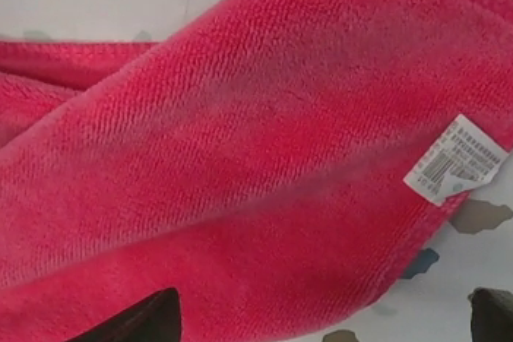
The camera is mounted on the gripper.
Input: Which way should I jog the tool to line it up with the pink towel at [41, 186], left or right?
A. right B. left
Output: B.
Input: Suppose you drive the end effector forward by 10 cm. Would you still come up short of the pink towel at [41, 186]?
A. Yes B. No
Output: B.
